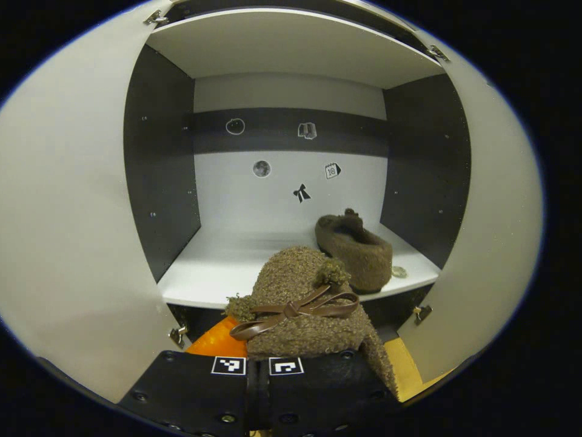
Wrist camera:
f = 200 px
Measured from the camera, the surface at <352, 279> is 262 millimetres away.
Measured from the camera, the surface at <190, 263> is 318 millimetres away.
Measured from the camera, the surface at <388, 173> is 475 millimetres away.
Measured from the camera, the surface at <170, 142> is 250 millimetres away.
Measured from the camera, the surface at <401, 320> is 339 millimetres away.
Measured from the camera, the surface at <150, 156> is 196 millimetres away.
